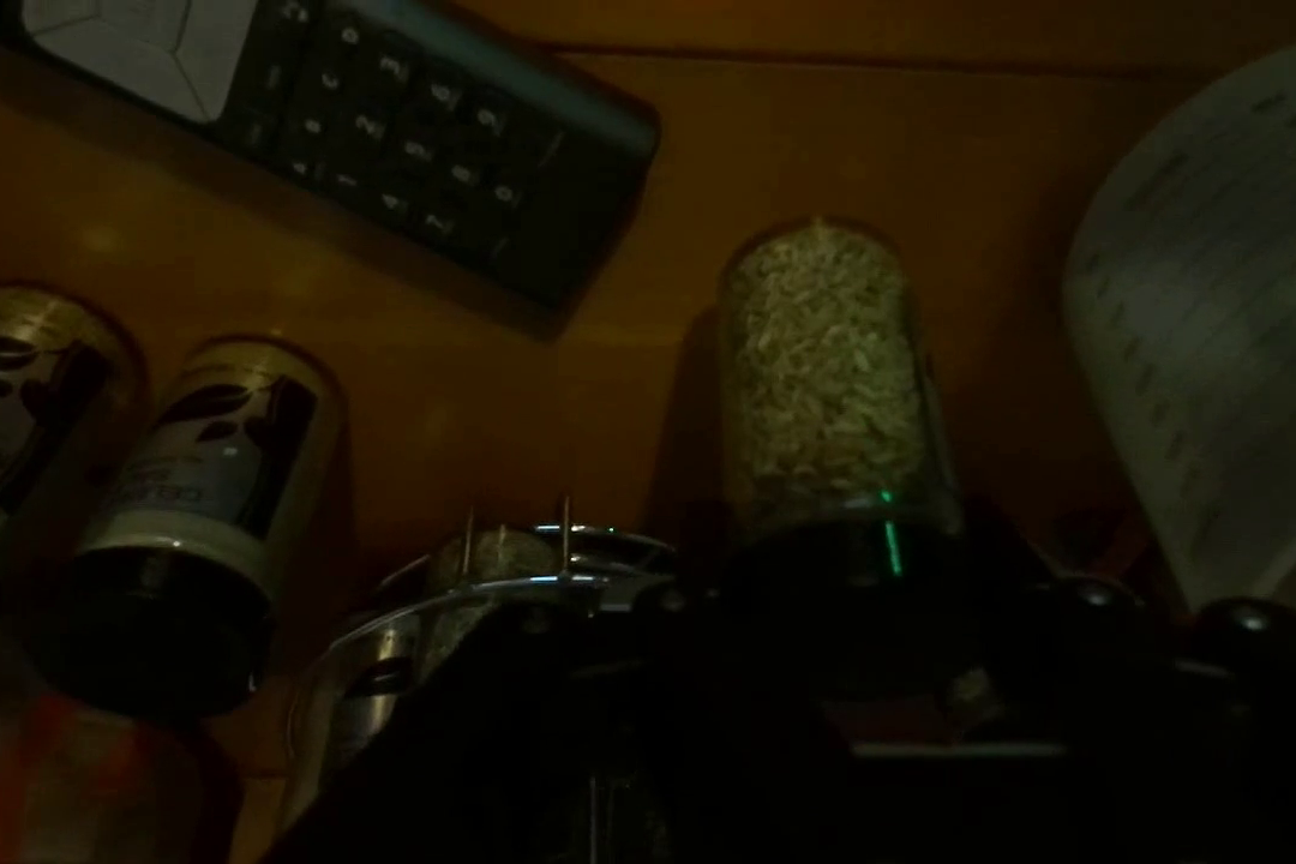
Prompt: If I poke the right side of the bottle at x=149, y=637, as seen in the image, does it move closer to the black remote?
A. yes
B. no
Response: B. no

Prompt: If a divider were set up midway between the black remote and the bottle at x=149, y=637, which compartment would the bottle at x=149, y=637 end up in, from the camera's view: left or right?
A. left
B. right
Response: A. left

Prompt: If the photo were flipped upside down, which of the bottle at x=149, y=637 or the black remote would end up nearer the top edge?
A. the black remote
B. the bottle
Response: B. the bottle

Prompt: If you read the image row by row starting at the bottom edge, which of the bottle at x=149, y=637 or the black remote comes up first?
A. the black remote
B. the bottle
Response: B. the bottle

